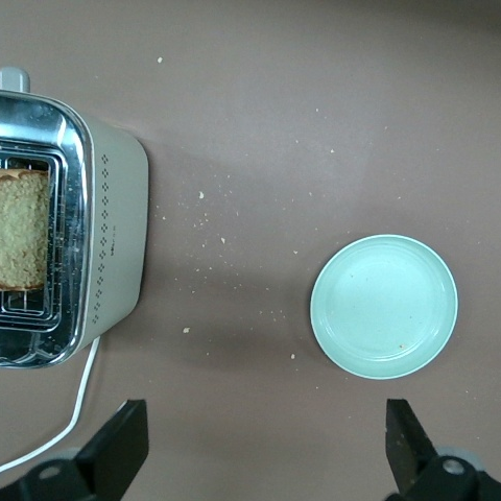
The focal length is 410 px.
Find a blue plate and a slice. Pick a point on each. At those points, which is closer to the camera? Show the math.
Blue plate: at (384, 297), depth: about 55.4 cm
Slice: at (3, 204), depth: about 32.6 cm
Comparison: 32.6 < 55.4
Closer: slice
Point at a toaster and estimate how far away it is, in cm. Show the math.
Position in the image: (10, 127)
Opposite edges: (52, 99), (52, 364)
Size in pixels = 364 - 99 = 265 px
True size: about 23.8 cm
Depth = focal length * true size / size in pixels = 410 * 23.8 / 265 = 36.8 cm
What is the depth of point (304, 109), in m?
0.524
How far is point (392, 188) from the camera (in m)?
0.542
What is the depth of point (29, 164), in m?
0.360
